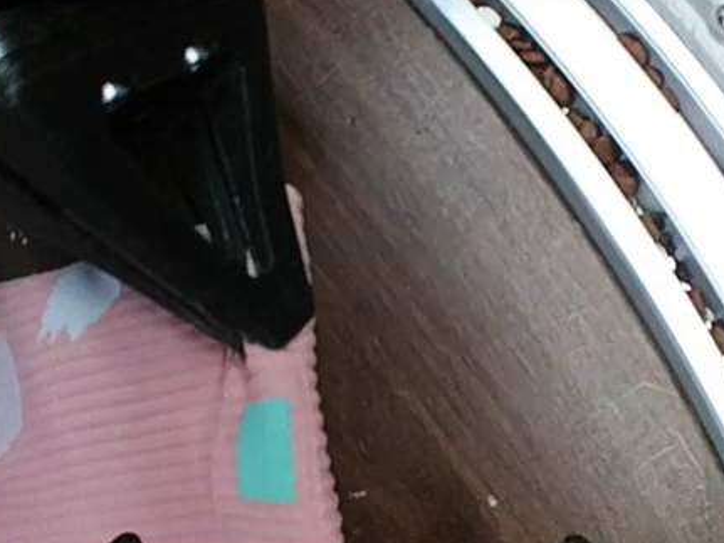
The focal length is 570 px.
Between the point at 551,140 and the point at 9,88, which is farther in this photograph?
the point at 551,140

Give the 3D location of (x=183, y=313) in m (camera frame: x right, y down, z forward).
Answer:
(-0.039, 0.009, 0.120)

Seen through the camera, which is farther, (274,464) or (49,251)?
(49,251)

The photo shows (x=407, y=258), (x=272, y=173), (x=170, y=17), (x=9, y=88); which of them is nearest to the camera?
(x=9, y=88)

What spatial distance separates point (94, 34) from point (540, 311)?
11.6 centimetres

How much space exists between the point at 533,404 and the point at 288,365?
6.1 centimetres

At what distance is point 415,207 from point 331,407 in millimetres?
55

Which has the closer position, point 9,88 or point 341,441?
point 9,88

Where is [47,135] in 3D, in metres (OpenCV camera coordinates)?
(-0.052, -0.023, 0.082)

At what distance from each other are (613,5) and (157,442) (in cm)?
17.9

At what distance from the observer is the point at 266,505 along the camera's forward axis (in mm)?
117

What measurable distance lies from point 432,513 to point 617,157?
10.7cm

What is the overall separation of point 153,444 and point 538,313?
0.340 ft

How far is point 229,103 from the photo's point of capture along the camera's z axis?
11.7 cm

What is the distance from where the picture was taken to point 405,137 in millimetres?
148

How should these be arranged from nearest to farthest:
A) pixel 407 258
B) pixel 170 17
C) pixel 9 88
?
pixel 9 88 < pixel 170 17 < pixel 407 258

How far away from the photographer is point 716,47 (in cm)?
13.8

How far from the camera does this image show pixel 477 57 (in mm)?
150

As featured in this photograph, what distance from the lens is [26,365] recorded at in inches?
5.63

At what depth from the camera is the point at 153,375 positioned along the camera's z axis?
0.451 feet

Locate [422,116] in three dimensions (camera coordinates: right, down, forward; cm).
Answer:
(1.6, -4.2, 14.9)

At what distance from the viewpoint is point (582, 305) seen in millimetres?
135

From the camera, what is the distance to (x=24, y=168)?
0.089m
